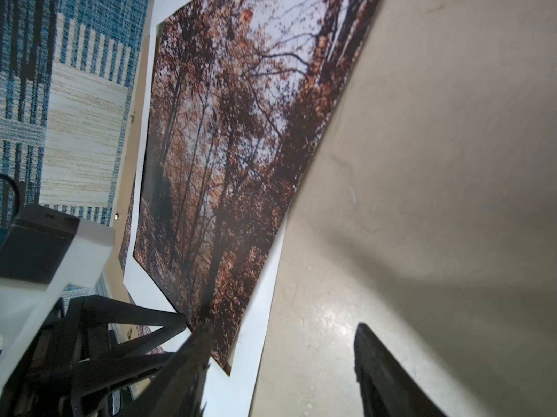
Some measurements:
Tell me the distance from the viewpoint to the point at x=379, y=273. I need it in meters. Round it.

0.11 m, roughly.

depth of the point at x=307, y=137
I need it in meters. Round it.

0.14 m or so.

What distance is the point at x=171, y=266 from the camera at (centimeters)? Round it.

Estimated at 27 cm.

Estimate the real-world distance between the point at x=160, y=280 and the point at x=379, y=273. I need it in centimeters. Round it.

It comes to 27 cm.

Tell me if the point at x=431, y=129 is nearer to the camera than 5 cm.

No.

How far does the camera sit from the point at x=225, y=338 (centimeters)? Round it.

Depth: 19 cm.

